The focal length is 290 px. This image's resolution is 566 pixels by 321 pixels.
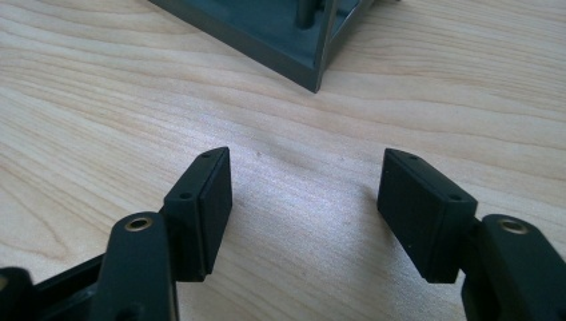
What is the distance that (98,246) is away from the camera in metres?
0.101

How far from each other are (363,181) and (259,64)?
0.250ft

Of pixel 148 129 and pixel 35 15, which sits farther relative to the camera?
pixel 35 15

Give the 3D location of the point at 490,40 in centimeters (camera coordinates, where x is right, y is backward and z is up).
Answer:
(11.2, -15.5, 6.4)

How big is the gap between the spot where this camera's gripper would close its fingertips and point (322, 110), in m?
0.035

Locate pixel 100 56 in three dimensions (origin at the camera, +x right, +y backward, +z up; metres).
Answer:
(-0.092, -0.146, 0.052)

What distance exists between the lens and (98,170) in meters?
0.115

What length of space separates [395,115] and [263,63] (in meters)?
0.067

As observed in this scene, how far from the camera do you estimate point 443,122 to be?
12.8 centimetres

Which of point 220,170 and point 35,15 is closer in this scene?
point 220,170

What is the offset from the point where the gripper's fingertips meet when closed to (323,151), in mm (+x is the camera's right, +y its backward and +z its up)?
(8, -8, 10)

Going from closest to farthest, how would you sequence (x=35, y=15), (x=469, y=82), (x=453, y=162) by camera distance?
(x=453, y=162) → (x=469, y=82) → (x=35, y=15)

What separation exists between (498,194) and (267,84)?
0.349ft

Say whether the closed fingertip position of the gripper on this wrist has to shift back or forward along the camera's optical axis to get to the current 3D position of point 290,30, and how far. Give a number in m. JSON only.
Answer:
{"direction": "forward", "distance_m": 0.018}

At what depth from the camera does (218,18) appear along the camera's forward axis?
5.51 inches

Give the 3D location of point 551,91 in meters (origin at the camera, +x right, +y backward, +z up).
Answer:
(0.129, -0.138, 0.033)

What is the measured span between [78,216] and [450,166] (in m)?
0.146

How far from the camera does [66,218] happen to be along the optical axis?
10.6 centimetres

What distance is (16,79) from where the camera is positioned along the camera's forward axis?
0.454 feet

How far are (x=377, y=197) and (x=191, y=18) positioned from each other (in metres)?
0.131

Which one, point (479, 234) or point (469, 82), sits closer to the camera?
point (479, 234)

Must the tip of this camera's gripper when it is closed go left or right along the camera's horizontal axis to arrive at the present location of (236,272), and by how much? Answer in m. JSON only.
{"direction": "left", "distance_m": 0.024}

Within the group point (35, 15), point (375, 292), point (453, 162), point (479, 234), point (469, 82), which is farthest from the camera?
point (35, 15)

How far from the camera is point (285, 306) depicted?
0.093 m

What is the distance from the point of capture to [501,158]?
0.393 ft

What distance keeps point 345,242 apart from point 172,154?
76 mm

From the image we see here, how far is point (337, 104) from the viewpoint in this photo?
132 millimetres
